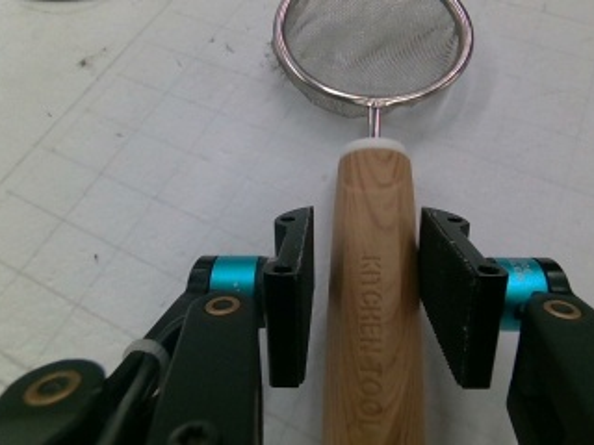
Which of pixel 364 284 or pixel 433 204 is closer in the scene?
pixel 364 284

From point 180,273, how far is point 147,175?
4.0cm

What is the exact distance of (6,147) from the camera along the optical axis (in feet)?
0.51

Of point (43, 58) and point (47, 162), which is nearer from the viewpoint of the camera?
point (47, 162)

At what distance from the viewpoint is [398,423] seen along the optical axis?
7.5 cm

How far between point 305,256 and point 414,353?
0.03m

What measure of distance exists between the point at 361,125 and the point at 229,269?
0.08 meters

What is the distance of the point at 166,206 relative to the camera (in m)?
0.14

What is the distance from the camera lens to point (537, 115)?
0.14m

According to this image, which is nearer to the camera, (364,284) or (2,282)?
(364,284)

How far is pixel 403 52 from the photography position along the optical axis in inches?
5.84

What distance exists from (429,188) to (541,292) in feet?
0.21

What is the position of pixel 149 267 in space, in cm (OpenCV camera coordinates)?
(-4.5, 1.4, 12.8)

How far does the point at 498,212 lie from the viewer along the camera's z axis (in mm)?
123

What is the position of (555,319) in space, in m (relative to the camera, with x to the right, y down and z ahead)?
(0.041, 0.015, 0.060)

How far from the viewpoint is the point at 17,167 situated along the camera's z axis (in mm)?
151

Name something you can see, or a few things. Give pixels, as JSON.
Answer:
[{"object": "mesh bowl", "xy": [372, 47]}]

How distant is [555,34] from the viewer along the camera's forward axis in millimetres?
153
